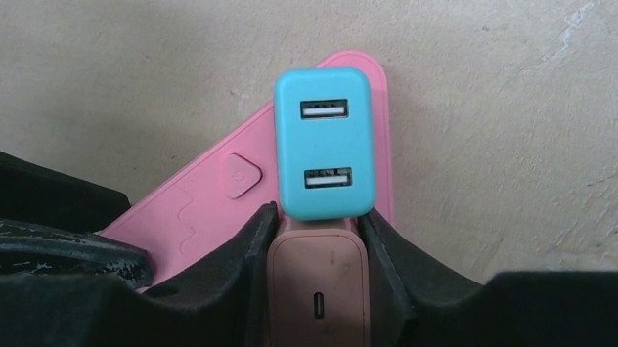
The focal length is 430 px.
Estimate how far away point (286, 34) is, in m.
0.189
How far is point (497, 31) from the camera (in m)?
0.179
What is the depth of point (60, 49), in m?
0.201
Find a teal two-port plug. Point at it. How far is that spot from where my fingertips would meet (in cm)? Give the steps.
Where the fingertips would meet: at (319, 218), depth ≈ 14.8 cm
Teal two-port plug: at (321, 95), depth ≈ 11.0 cm
Forward = object depth - fingertip depth = 11.0 - 14.8 = -3.8 cm
Right of the fingertips ≈ 0.1 cm
Down from the fingertips ≈ -3.8 cm
Distance = √(forward² + right² + down²) = √((-3.8)² + 0.1² + (-3.8)²) = 5.4 cm
